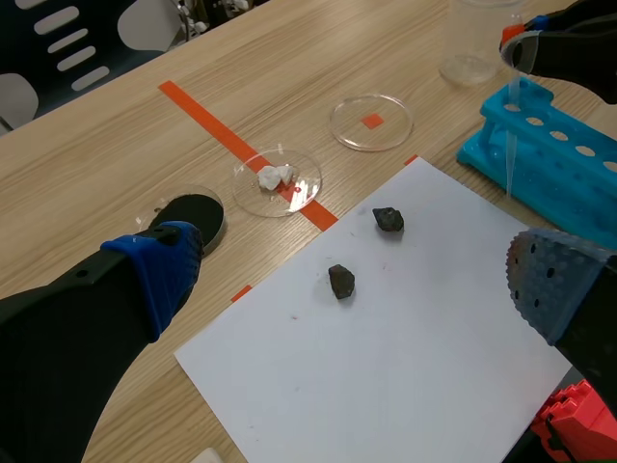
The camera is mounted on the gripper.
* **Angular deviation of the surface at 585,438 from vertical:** 8°
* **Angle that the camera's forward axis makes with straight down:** 34°
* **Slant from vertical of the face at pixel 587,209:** 84°
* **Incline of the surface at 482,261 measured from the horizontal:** 1°
